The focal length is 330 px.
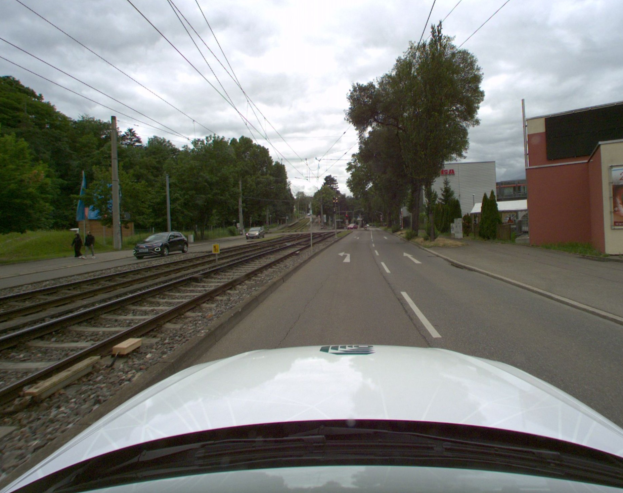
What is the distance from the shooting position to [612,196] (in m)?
10.2

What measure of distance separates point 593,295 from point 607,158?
7.41 metres

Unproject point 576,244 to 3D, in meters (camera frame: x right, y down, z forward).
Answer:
(11.91, -0.08, 13.51)

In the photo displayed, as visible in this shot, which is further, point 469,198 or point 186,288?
point 469,198

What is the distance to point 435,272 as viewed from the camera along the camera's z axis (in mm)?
10233

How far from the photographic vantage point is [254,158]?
75.5 m

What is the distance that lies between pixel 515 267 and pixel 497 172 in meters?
59.6

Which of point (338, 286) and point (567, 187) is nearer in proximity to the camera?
point (338, 286)

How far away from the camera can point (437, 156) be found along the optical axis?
20.0m

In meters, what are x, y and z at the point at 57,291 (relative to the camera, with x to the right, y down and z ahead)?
(-6.60, 1.13, 9.42)

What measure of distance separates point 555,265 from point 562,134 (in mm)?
10896

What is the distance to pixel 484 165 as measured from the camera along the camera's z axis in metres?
59.7

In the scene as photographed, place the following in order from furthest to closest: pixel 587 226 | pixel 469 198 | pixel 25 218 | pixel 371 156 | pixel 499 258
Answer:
pixel 469 198 → pixel 371 156 → pixel 25 218 → pixel 587 226 → pixel 499 258

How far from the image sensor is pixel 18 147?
20.2 meters

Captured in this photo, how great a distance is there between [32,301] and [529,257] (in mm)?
15399

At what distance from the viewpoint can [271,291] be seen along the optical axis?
7.53 metres

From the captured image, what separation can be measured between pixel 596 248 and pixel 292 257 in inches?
536

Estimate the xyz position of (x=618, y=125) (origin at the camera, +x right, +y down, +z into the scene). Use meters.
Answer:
(15.36, -5.89, 14.43)

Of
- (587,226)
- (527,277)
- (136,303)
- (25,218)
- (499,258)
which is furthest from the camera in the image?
(25,218)

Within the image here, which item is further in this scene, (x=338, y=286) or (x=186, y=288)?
(x=186, y=288)

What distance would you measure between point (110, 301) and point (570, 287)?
10168 mm

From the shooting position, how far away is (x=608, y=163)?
10223 mm

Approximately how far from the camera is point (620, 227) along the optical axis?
10.2m
